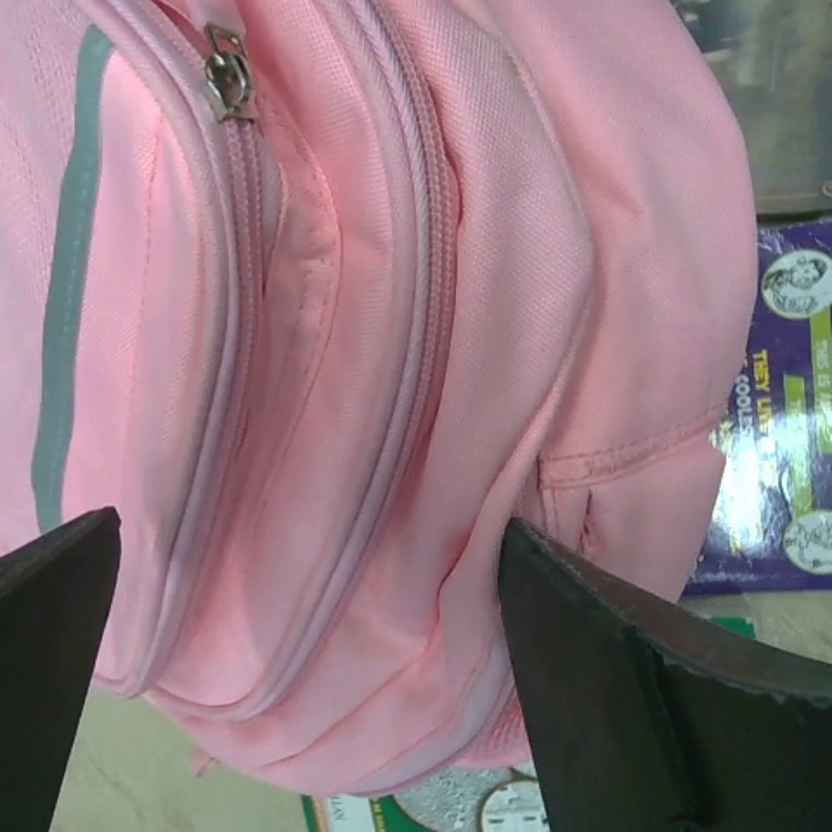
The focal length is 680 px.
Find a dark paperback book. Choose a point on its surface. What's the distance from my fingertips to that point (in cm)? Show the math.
Where the fingertips would meet: pixel (304, 533), depth ~ 14.8 cm
Dark paperback book: pixel (791, 527), depth ~ 24.2 cm
Forward = object depth - fingertip depth = 24.2 - 14.8 = 9.4 cm
Right of the fingertips ~ 17.1 cm
Down from the fingertips ~ 1.4 cm
Total distance = sqrt(forward**2 + right**2 + down**2) = sqrt(9.4**2 + 17.1**2 + 1.4**2) = 19.6 cm
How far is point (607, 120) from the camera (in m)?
0.136
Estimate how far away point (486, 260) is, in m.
0.122
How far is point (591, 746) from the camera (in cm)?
9.2
